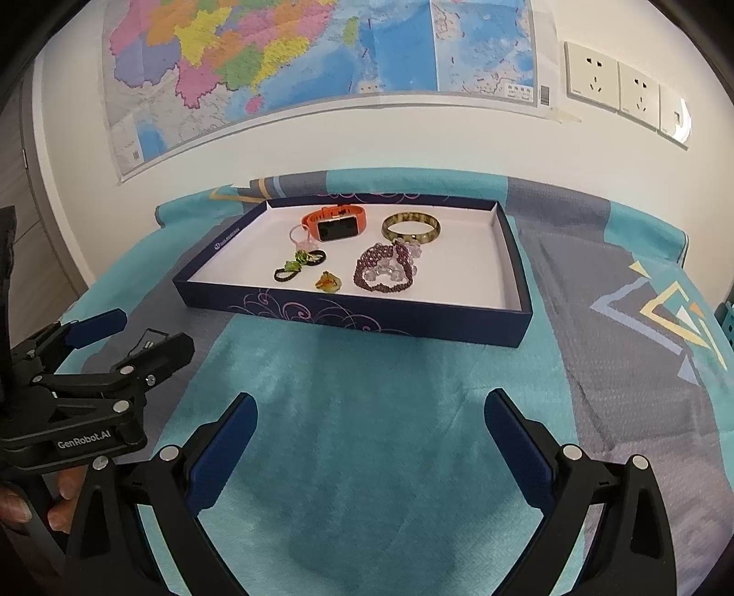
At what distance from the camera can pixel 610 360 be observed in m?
0.145

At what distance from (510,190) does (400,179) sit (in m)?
0.150

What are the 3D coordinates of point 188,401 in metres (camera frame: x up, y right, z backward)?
(-0.059, -0.125, -0.159)

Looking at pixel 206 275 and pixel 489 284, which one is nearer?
pixel 489 284

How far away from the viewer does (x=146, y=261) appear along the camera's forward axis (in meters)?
0.342

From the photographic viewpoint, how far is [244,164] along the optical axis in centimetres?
39.8

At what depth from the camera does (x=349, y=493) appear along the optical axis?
115 mm

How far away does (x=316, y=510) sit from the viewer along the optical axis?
0.109m

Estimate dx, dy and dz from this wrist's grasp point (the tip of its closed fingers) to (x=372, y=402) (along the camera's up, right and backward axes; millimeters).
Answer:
(-12, 1, -24)

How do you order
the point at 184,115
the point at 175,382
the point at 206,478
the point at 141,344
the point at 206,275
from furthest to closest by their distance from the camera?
the point at 184,115, the point at 206,275, the point at 141,344, the point at 175,382, the point at 206,478

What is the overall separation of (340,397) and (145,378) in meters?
0.106

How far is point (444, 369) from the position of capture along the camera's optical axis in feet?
0.534

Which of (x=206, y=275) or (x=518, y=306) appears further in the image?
(x=206, y=275)

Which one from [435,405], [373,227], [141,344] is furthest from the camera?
[373,227]

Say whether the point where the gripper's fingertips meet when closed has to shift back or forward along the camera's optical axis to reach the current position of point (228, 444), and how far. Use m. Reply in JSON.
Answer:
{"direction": "back", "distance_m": 0.049}

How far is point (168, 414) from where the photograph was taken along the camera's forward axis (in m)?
0.151

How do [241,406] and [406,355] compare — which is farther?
[406,355]

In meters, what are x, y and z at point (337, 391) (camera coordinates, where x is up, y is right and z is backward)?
(-0.044, -0.018, -0.160)

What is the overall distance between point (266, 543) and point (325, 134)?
1.471 ft

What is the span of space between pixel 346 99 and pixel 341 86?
22 mm

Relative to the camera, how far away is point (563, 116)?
0.233m

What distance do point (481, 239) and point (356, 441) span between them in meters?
0.233

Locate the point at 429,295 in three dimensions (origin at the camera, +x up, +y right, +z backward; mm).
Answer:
(16, 46, -212)

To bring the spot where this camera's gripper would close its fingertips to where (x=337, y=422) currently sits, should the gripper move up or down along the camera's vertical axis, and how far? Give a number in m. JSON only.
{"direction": "down", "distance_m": 0.021}

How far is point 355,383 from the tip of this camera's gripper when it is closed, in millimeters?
35

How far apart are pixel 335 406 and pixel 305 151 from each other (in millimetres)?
378

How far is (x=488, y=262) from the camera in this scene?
0.239 m
